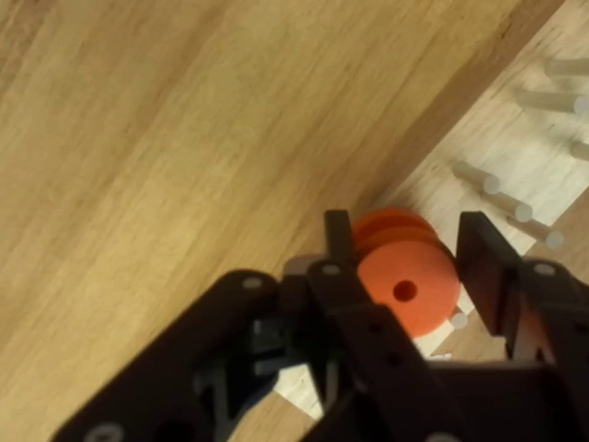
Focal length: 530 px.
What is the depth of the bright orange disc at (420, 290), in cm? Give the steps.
Real size ≈ 3.2 cm
Endpoints: (384, 245), (445, 320)
Apparent size = √((445 − 384)² + (320 − 245)²) = 97 px
Distance from the camera = focal length × real size ÷ apparent size = 530 × 3.2 ÷ 97 = 17.5 cm
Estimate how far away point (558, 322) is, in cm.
9.8
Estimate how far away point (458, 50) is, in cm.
19.2
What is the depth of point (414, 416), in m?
0.073
